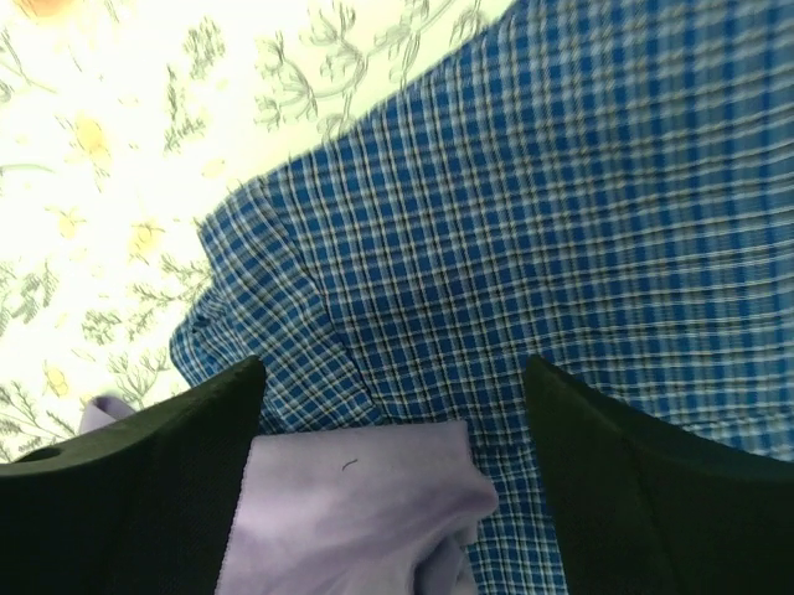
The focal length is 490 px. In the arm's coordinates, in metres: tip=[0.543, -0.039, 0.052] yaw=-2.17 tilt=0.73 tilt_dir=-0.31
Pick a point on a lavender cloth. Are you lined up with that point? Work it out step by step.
Lavender cloth: at (367, 511)
Where the gripper would land if it went straight down: (399, 358)
Error right in the image ≈ -0.012 m
Error up in the image ≈ -0.058 m
Image right, in the arm's axes = (cos(yaw), sin(yaw)) = (cos(-2.17), sin(-2.17)) = (-0.564, -0.826)
Image up, in the arm's axes = (-sin(yaw), cos(yaw)) = (0.826, -0.564)
Move = error right * image right + error up * image up = -0.012 * (-0.564, -0.826) + (-0.058) * (0.826, -0.564) = (-0.041, 0.043) m
New position = tip + move = (0.543, -0.039) + (-0.041, 0.043) = (0.502, 0.004) m
Distance to move = sqrt((-0.041)^2 + 0.043^2) = 0.059 m
Lined up (within 0.02 m)? 0.059 >= 0.02, so no
